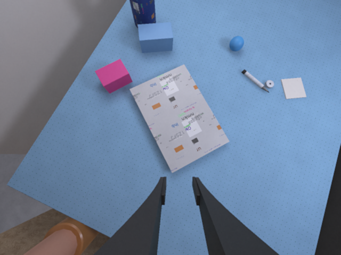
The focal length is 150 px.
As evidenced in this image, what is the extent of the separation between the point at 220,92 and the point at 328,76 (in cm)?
34.2

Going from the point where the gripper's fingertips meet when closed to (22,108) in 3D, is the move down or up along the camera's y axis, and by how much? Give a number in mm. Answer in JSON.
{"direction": "up", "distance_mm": 114}

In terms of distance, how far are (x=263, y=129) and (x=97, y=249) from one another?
0.683 metres

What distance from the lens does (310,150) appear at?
1.333 feet

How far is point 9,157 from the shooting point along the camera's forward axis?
99.9 cm

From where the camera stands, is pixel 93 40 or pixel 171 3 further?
pixel 93 40

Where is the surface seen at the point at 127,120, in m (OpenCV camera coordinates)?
(-0.118, -0.021, 0.402)

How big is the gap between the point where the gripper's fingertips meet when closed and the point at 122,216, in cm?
30.9

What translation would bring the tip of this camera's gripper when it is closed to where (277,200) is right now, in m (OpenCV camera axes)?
(0.268, 0.139, 0.248)

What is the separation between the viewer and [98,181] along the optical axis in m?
0.371

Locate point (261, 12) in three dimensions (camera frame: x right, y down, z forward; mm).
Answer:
(299, -381, 485)

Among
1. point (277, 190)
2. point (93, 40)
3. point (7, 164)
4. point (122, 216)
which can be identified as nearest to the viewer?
point (122, 216)

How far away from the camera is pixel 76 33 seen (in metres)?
0.584

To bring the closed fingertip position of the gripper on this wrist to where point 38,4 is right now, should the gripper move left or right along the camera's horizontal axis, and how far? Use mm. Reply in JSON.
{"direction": "left", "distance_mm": 395}

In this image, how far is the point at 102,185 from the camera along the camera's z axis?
1.212ft

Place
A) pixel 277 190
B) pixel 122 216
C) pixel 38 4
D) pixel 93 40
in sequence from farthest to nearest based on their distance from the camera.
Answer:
pixel 93 40 > pixel 38 4 > pixel 277 190 > pixel 122 216

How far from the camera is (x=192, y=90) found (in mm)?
405

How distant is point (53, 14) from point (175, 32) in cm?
40.6

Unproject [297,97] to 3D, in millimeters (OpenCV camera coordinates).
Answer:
(369, -88, 430)

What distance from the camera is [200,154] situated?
14.71 inches

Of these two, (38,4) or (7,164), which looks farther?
(7,164)

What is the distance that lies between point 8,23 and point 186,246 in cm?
73.1

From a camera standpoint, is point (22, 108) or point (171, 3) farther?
point (22, 108)

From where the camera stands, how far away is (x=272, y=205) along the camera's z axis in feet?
1.236

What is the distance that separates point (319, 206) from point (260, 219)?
0.534ft

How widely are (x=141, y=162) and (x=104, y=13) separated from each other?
28.08 inches

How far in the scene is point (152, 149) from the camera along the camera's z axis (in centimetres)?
39.0
